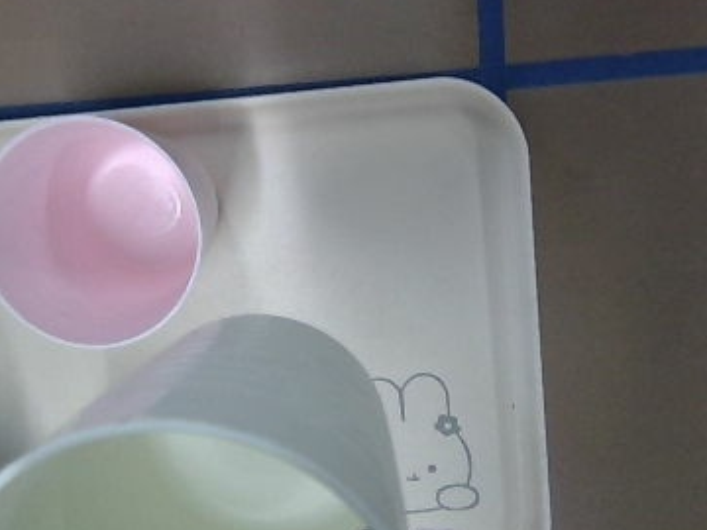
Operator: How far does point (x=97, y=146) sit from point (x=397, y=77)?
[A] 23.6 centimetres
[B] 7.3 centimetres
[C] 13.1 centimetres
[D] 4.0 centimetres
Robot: [C]
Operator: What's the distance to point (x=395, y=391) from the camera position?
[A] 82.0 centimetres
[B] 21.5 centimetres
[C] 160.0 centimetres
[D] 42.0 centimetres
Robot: [D]
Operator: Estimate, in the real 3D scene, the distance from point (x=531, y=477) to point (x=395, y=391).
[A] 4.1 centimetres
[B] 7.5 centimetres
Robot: [B]
